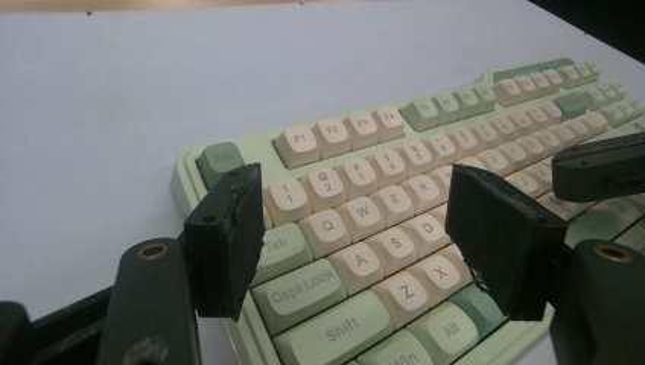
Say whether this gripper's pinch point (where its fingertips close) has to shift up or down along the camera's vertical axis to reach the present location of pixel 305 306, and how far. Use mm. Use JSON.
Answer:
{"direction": "down", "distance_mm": 41}

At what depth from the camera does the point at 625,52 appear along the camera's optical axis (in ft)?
1.595

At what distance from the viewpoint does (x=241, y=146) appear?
16.1cm

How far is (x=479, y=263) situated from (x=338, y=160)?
0.094 metres

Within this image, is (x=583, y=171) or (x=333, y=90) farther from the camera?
(x=333, y=90)

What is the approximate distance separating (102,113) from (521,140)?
10.22 inches

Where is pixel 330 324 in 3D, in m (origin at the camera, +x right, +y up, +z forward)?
(0.003, -0.049, 0.114)

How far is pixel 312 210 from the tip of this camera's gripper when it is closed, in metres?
0.039

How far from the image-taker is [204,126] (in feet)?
0.685

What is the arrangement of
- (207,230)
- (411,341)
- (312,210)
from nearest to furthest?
(207,230), (411,341), (312,210)

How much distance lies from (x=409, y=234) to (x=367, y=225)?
0.068 feet

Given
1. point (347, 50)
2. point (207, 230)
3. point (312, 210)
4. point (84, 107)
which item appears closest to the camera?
point (207, 230)

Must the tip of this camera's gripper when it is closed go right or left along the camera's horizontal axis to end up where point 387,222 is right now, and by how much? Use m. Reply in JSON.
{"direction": "right", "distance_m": 0.020}

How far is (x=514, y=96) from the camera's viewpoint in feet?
0.765

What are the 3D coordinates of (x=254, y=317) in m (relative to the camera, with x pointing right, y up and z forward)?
(-0.024, -0.047, 0.116)

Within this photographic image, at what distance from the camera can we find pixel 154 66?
0.789 ft

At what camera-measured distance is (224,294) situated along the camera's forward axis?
0.234 feet

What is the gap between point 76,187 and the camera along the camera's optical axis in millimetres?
164

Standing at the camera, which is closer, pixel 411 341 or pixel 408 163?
pixel 411 341

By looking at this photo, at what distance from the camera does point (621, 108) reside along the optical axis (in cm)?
26.1

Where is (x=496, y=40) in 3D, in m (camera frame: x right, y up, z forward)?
(0.208, 0.170, 0.391)

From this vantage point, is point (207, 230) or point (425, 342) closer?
point (207, 230)

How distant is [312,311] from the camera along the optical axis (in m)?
0.118

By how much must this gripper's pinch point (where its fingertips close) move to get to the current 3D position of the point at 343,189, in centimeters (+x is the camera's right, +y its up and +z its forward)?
(0.0, -0.1, 3.8)

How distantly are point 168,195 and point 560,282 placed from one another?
167 millimetres

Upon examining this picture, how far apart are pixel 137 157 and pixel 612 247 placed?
0.661ft

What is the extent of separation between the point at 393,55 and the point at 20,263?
30.9 cm
